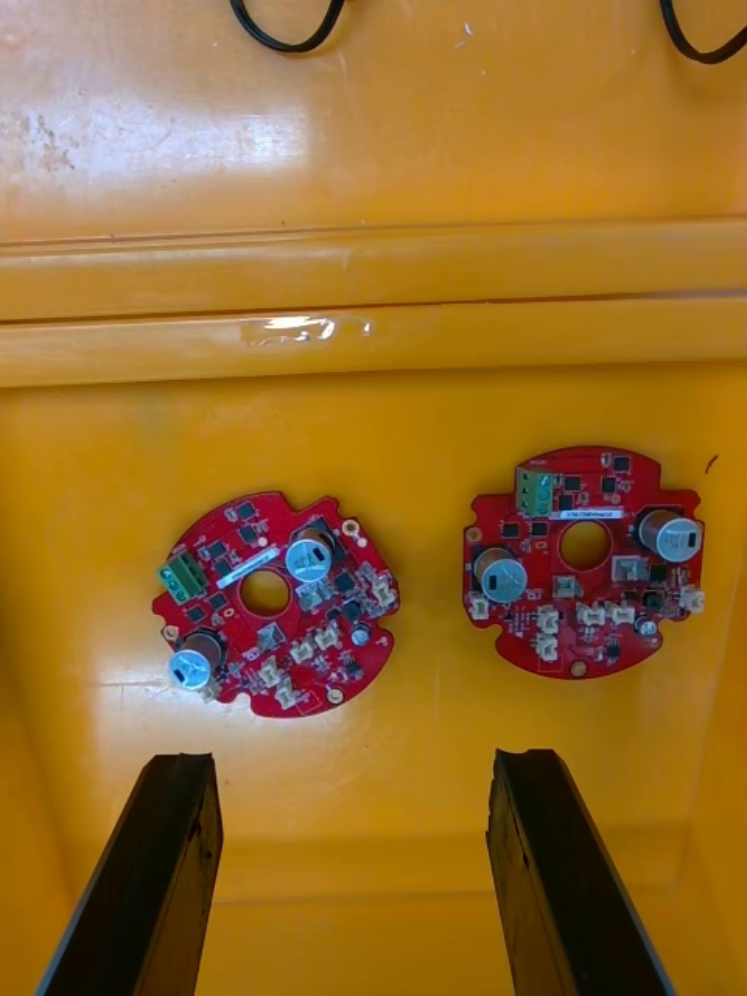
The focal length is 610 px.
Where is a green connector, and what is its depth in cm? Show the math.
Pixel: (182, 579)
Edge pixels: (173, 559), (194, 597)
Size in the image = √((194 − 173)² + (597 − 559)²) = 43 px
Real size ≈ 1.6 cm
Distance = focal length × real size ÷ size in the image = 610 × 1.6 ÷ 43 = 22.7 cm
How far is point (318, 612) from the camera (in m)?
0.23
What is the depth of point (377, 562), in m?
0.23
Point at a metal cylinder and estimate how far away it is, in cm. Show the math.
Pixel: (673, 537)
Edge pixels: (660, 555), (679, 516)
Size in the image = √((679 − 660)² + (555 − 516)²) = 43 px
Real size ≈ 1.5 cm
Distance = focal length × real size ÷ size in the image = 610 × 1.5 ÷ 43 = 21.3 cm
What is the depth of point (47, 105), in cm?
18.6
